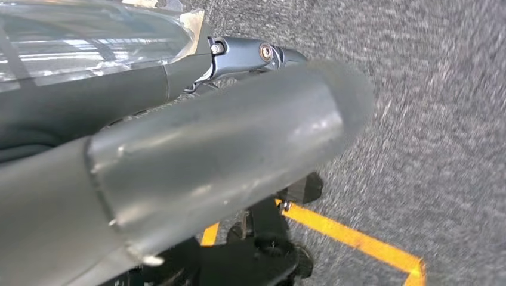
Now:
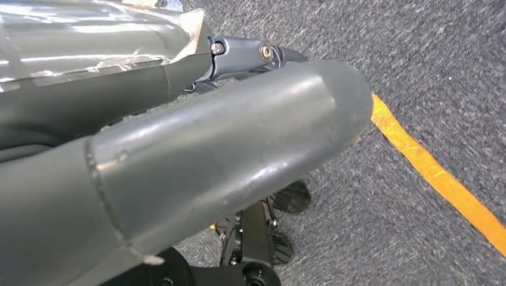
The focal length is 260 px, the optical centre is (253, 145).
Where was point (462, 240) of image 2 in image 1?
out of view
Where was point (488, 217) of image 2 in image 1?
out of view
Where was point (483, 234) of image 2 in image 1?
out of view
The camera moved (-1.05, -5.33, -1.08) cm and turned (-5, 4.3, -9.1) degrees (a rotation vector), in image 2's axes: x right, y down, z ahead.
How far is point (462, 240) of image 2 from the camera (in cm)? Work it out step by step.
In image 1: out of view, so can't triangulate
Depth by eye ~ 42.8 cm
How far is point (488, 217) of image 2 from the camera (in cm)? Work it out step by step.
In image 1: out of view, so can't triangulate
Depth by eye ~ 40.6 cm
